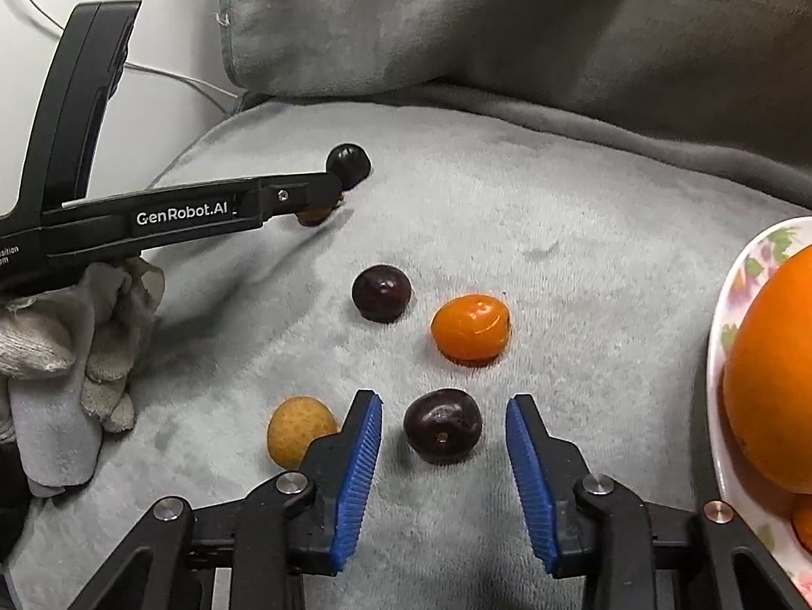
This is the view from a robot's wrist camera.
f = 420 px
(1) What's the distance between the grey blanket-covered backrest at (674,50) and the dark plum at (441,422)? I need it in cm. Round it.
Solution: Straight line: 21 centimeters.
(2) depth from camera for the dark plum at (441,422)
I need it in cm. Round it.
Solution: That's 13 centimeters.
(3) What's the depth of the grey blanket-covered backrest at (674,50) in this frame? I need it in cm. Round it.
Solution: Depth: 16 centimeters.
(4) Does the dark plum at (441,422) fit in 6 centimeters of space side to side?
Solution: yes
